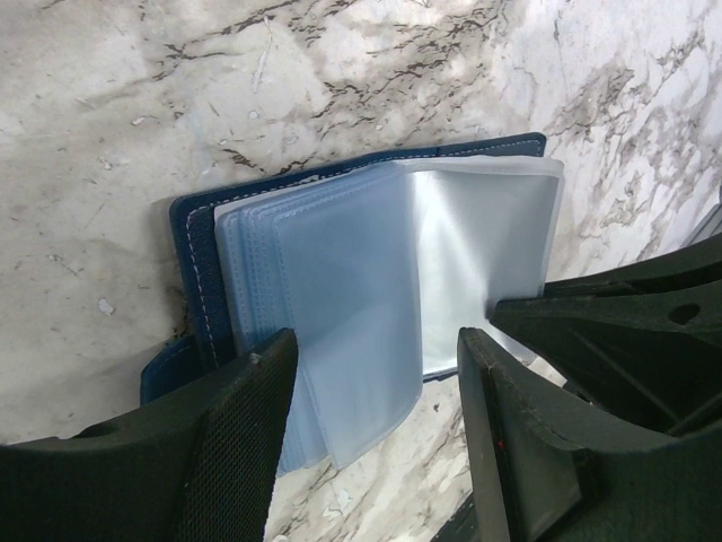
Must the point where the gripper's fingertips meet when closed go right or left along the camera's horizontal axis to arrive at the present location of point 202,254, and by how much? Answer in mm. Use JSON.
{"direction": "left", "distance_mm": 46}

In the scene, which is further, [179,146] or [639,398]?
[639,398]

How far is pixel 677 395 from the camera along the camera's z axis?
0.161 meters

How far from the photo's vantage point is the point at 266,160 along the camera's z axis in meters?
0.148

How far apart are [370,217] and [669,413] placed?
0.418 ft

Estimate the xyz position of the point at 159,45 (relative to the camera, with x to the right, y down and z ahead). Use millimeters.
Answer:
(-48, -54, 122)

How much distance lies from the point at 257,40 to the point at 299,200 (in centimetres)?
4.5

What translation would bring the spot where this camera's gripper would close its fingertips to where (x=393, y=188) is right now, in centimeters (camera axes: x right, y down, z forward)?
(0.6, -4.8, 1.2)

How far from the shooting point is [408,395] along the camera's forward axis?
19.8 centimetres

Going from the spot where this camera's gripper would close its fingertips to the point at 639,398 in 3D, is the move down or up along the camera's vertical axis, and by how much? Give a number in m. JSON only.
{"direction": "down", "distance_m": 0.027}

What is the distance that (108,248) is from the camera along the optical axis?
0.413 feet

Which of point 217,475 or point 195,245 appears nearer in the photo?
point 217,475

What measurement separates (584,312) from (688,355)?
0.036 meters

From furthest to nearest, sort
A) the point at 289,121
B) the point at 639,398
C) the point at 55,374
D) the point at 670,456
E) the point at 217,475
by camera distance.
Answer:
the point at 639,398 → the point at 289,121 → the point at 55,374 → the point at 217,475 → the point at 670,456

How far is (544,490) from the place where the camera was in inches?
2.52

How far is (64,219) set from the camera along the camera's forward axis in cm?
11.8

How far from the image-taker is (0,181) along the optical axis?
109 millimetres

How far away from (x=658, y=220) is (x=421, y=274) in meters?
0.339

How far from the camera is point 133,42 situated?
0.387 feet

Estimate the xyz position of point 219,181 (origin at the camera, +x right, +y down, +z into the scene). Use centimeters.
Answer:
(-3.9, -2.5, 14.0)

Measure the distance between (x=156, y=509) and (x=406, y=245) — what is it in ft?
0.403

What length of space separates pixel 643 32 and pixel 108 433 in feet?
1.183

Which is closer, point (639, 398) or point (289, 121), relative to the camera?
point (289, 121)

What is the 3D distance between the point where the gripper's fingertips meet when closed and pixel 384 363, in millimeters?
36

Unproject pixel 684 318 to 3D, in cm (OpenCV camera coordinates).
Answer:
(10.1, 1.5, 14.4)

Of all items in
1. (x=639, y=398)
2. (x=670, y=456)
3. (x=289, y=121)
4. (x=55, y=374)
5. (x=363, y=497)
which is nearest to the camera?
(x=670, y=456)

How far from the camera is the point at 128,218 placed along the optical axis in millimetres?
127
